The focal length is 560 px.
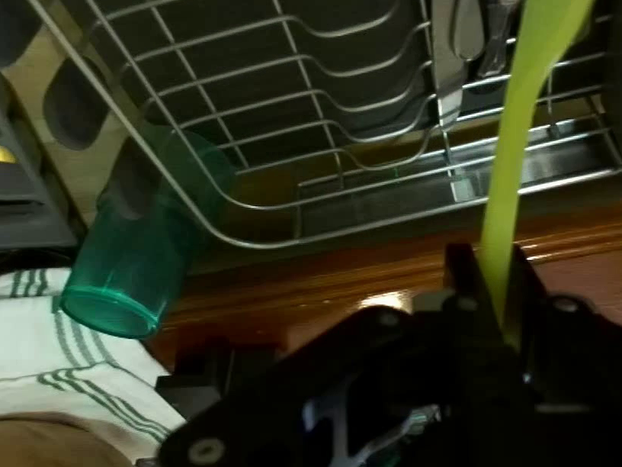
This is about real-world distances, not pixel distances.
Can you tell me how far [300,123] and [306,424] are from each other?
14.11 inches

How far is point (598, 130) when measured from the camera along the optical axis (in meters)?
0.404

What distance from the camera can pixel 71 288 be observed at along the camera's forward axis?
383 mm

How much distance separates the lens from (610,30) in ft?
1.196

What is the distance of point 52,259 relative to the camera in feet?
1.875

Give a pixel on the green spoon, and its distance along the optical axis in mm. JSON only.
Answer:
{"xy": [518, 109], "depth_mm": 141}

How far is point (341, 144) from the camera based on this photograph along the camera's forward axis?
1.483 feet

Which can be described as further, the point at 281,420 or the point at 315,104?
the point at 315,104

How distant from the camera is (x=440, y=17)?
356 mm

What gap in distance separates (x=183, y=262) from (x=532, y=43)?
32.3cm

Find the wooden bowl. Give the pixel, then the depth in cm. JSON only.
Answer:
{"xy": [9, 459], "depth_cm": 46.8}

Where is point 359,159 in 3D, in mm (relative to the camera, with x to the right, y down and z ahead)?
(40, -60, 454)

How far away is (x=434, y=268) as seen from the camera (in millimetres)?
421

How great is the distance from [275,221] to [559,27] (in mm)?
341

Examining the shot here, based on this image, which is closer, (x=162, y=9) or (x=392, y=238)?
(x=162, y=9)

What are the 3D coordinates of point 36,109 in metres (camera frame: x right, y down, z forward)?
(-0.218, -0.100, 0.477)

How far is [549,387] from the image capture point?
11.6cm

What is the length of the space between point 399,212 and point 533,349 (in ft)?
1.008

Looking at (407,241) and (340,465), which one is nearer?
(340,465)
